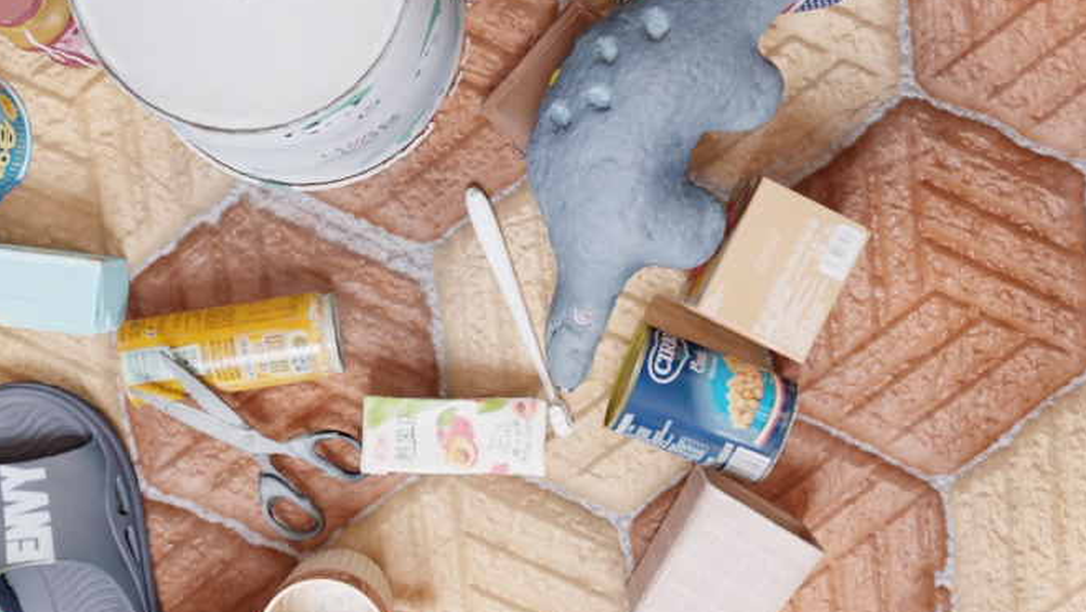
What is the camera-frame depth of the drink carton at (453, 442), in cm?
101.7
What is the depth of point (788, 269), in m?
0.940
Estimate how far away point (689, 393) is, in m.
0.963
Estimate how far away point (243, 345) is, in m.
0.981
